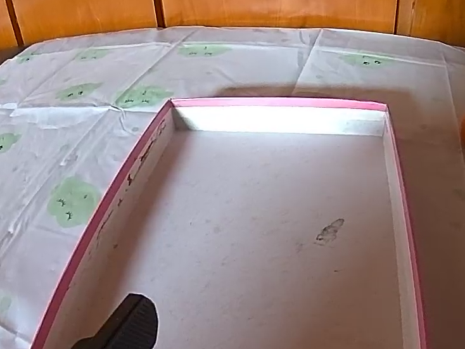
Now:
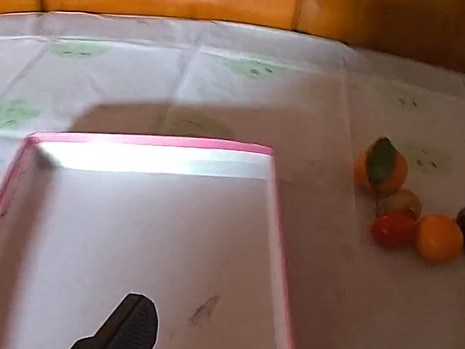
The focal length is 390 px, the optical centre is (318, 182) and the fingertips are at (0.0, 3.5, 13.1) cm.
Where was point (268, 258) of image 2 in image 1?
[389, 192]
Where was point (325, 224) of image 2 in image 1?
[439, 172]
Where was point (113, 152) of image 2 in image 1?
[248, 112]
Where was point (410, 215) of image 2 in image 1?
out of view
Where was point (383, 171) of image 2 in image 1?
out of view
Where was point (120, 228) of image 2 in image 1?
[251, 171]
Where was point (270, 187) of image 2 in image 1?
[388, 137]
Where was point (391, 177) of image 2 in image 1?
out of view
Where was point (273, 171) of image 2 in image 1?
[390, 125]
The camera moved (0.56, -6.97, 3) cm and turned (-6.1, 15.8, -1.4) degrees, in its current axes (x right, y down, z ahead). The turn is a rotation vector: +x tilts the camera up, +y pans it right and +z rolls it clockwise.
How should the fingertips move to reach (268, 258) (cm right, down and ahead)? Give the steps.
Match in image 1: (389, 192)
Lens distortion: small
Without the rotation = (389, 192) rotated by (6.1, -15.8, 1.4) degrees = (281, 151)
Disparity in y = 151 - 258 = -107 px
Pixels from centre = 151 - 182 = -31 px
Depth = (focal length * move down - pixels from centre * move ahead) / disparity = (390 * (-6.97) - (-31) * 3) / (-107) = (-2718.3 - (-93)) / (-107) = -2625.3 / (-107) = 24.5 cm
Right of the camera = (x - centre x) * depth / focal length = (268 - 318) * 24.5 / 390 = -3.1 cm
Down from the camera = (y - centre y) * depth / focal length = (258 - 182) * 24.5 / 390 = 4.8 cm
From the fingertips = (right, down, depth) - fingertips = (-3.1, 4.8, 24.5) - (0.0, 3.5, 13.1) = (-3.1, 1.3, 11.4) cm
Would closing now pinch that exact spot? no
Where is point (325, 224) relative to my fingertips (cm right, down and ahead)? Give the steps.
Match in image 1: (439, 172)
Lens distortion: small
Without the rotation = (439, 172) rotated by (6.1, -15.8, 1.4) degrees = (329, 133)
Disparity in y = 133 - 224 = -91 px
Pixels from centre = 133 - 182 = -49 px
Depth = (focal length * move down - pixels from centre * move ahead) / disparity = (390 * (-6.97) - (-49) * 3) / (-91) = (-2718.3 - (-147)) / (-91) = -2571.3 / (-91) = 28.3 cm
Right of the camera = (x - centre x) * depth / focal length = (325 - 318) * 28.3 / 390 = 0.5 cm
Down from the camera = (y - centre y) * depth / focal length = (224 - 182) * 28.3 / 390 = 3.0 cm
From the fingertips = (right, down, depth) - fingertips = (0.5, 3.0, 28.3) - (0.0, 3.5, 13.1) = (0.5, -0.5, 15.2) cm
Would closing now pinch that exact spot? no
